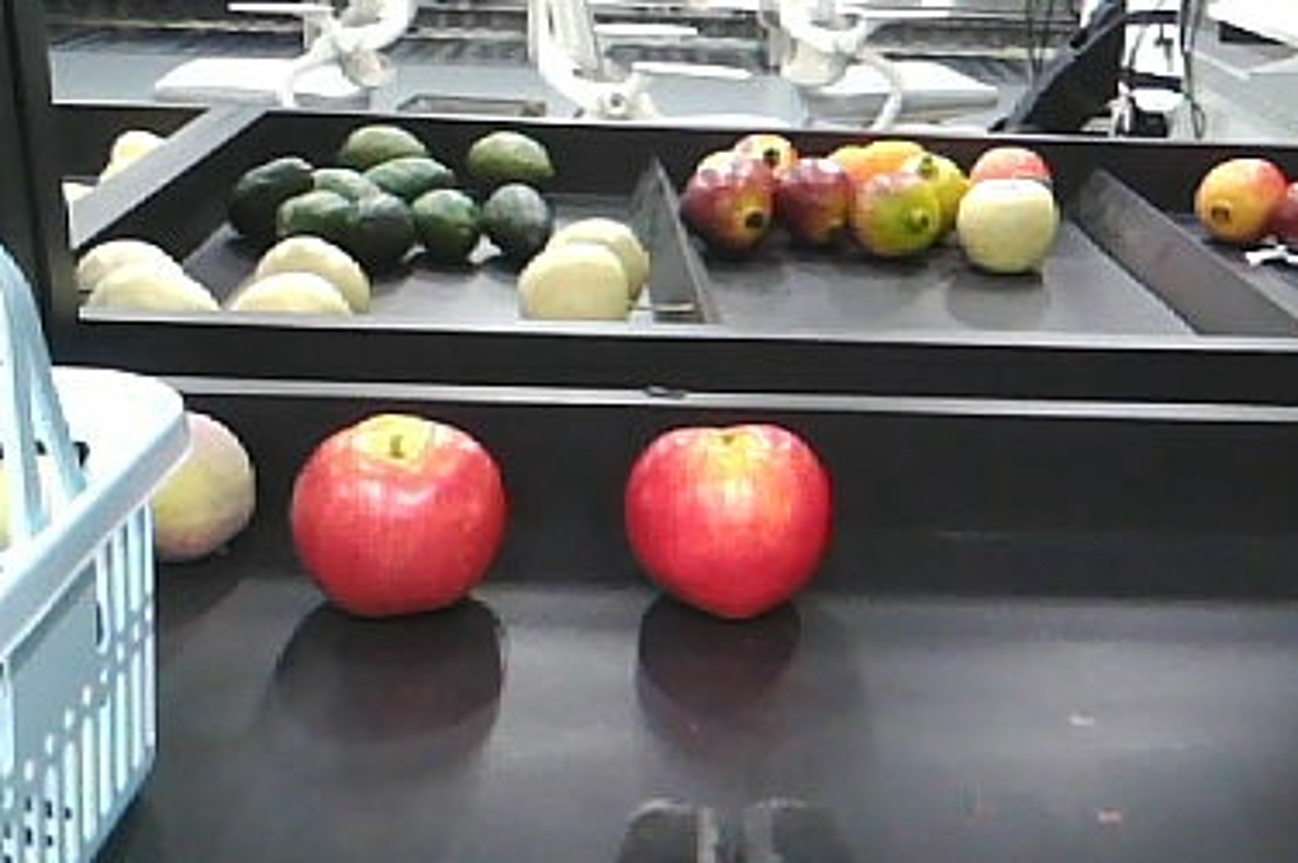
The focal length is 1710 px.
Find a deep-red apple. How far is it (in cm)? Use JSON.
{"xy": [402, 491], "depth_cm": 76.8}
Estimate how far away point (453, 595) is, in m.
0.80
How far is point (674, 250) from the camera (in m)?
1.32
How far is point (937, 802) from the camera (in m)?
0.67
